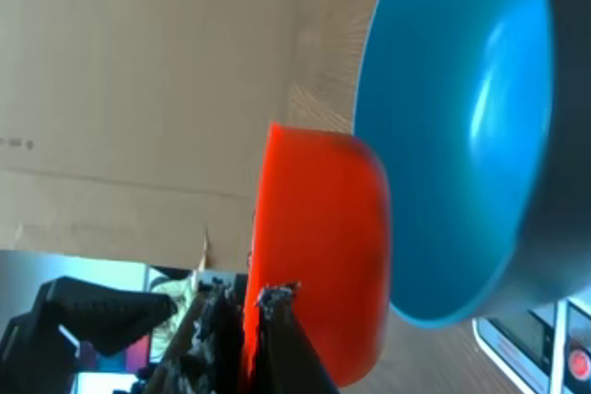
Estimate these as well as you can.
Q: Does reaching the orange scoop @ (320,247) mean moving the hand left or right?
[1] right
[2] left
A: [1] right
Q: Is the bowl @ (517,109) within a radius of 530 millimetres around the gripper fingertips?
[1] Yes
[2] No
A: [1] Yes
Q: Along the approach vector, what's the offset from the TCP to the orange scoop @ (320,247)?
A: 0.021 metres
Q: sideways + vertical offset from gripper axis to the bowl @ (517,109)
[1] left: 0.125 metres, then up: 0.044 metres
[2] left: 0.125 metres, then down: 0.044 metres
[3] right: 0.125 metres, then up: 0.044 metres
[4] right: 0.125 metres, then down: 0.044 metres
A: [4] right: 0.125 metres, then down: 0.044 metres
